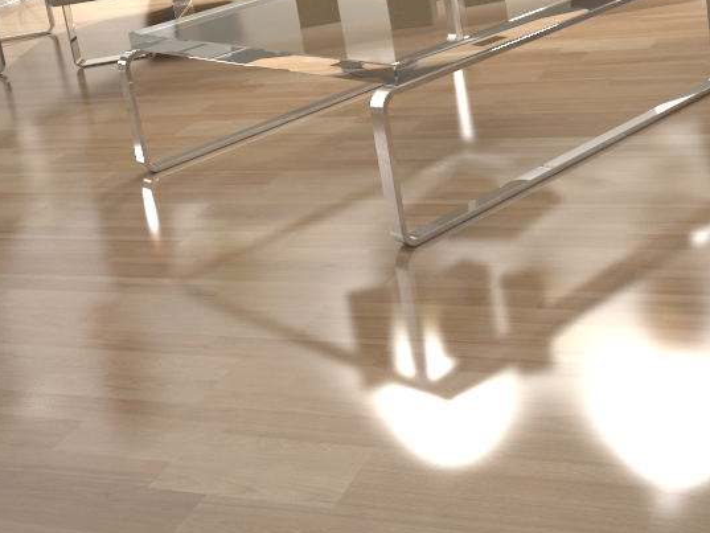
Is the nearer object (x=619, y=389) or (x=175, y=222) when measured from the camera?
(x=619, y=389)

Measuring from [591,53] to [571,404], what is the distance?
132 cm

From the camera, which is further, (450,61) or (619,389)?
(450,61)

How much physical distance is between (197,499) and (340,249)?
0.54m

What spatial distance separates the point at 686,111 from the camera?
190 centimetres

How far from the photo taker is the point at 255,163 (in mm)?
2034

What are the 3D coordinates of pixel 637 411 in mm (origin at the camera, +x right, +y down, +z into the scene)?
(268, 135, 1132)

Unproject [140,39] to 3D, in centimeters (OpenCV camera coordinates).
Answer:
(-37, -39, 198)

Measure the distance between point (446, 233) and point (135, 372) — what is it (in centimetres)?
46

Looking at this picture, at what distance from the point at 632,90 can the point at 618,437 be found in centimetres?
109

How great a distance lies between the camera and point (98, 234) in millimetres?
1838

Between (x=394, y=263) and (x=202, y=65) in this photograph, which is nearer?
(x=394, y=263)

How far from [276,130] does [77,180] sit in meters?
0.37

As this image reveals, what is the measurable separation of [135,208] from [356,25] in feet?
1.56

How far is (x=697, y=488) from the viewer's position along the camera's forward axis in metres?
1.01

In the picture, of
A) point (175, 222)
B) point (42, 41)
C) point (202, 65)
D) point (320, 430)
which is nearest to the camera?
point (320, 430)

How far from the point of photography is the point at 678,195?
1.58 m

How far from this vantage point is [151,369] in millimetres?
1395

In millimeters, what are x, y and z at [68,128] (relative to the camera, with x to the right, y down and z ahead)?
(-600, -288, 2465)

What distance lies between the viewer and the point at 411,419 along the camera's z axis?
1195 mm

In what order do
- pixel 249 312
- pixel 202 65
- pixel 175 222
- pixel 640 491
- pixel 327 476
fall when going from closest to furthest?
pixel 640 491 < pixel 327 476 < pixel 249 312 < pixel 175 222 < pixel 202 65

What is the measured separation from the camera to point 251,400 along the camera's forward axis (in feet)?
4.23

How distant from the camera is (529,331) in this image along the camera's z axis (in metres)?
1.31
